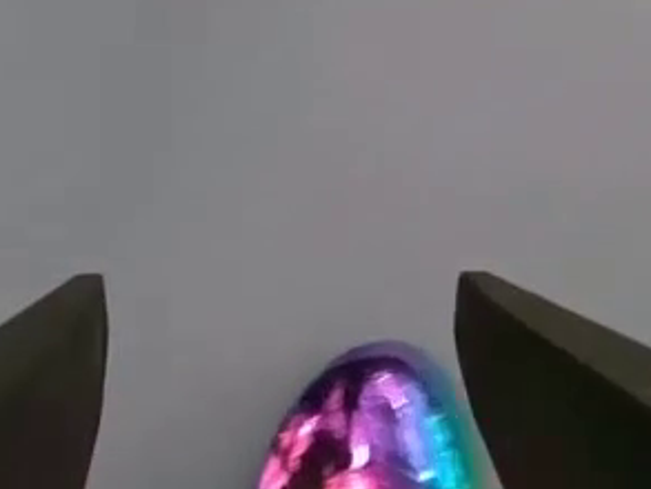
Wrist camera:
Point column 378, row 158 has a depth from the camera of 18.9 centimetres.
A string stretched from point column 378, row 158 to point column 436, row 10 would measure 5.7 centimetres.
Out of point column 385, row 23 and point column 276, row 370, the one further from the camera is point column 385, row 23.
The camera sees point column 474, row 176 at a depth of 19.3 centimetres.
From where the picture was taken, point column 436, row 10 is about 21.5 centimetres away.
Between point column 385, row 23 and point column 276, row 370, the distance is 10.7 centimetres.
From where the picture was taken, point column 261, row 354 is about 16.1 centimetres away.
